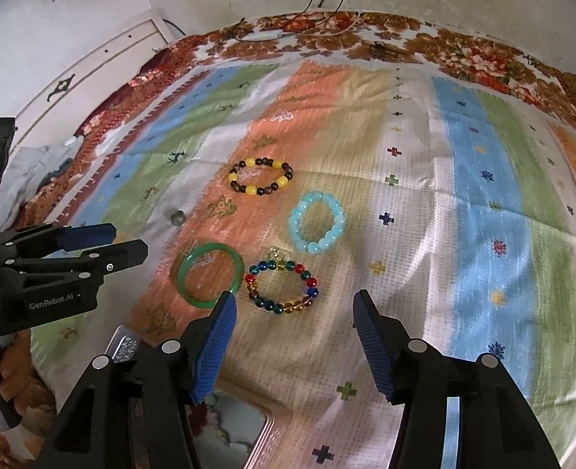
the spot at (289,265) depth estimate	10 inches
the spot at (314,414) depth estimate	6 inches
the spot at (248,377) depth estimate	7 inches
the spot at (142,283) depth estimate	10 inches
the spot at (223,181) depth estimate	13 inches
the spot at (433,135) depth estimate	12 inches
